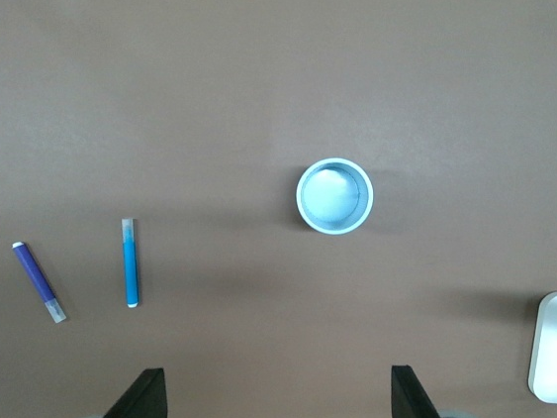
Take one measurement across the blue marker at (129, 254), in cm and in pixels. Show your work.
True size: about 13.2 cm
Opposite edges: (127, 218), (132, 307)
Size in the image = sqrt((132 - 127)^2 + (307 - 218)^2) = 89 px
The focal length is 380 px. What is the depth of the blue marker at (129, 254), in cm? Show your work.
Distance from the camera = focal length * true size / size in the image = 380 * 13.2 / 89 = 56.4 cm
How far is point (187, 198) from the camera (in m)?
0.55
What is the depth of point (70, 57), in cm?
52.7
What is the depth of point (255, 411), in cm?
59.7
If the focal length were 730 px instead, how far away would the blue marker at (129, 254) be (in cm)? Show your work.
Distance from the camera = focal length * true size / size in the image = 730 * 13.2 / 89 = 108.3 cm
